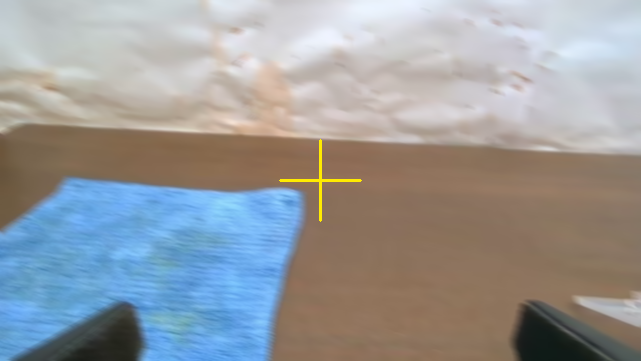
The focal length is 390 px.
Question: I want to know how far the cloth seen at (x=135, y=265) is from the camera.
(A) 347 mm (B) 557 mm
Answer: (A) 347 mm

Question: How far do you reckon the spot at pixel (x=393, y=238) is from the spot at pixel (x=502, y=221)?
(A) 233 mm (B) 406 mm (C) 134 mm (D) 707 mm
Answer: (C) 134 mm

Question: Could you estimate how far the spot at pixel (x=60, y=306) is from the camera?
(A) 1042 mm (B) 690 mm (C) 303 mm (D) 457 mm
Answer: (C) 303 mm

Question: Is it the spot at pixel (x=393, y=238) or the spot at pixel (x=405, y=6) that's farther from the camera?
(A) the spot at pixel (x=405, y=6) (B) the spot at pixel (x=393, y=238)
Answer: (A) the spot at pixel (x=405, y=6)

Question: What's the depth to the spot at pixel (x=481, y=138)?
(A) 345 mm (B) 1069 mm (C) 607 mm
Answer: (C) 607 mm

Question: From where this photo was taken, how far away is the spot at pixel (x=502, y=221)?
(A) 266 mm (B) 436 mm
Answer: (B) 436 mm

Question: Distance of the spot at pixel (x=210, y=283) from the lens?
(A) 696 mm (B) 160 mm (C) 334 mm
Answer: (C) 334 mm

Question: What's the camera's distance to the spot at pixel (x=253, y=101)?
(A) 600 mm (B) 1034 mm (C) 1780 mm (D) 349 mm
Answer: (A) 600 mm

